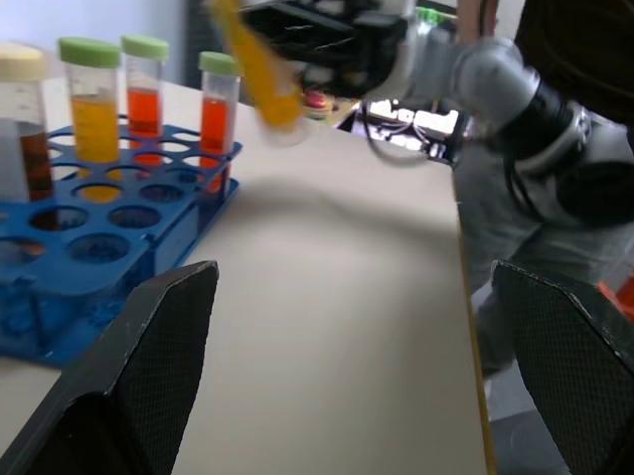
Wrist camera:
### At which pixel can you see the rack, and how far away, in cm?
x=57, y=261, 18.0 cm

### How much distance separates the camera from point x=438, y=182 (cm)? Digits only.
58.1

